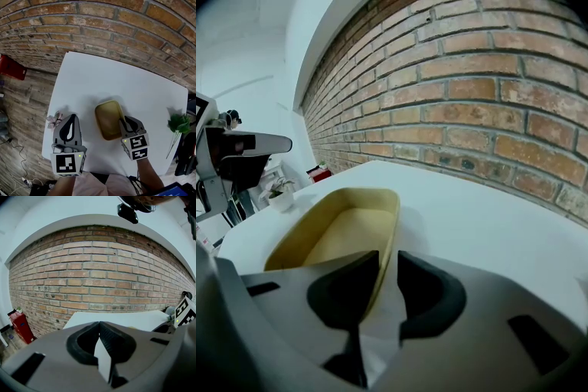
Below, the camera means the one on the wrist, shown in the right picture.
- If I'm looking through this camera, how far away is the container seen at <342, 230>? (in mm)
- 156 millimeters
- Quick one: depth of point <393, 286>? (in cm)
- 10.2 centimeters
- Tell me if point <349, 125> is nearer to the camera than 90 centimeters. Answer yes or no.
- yes
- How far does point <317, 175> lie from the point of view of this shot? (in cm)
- 108.9 centimeters
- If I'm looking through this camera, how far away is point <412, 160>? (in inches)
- 14.2 inches
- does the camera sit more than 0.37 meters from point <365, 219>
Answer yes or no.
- no
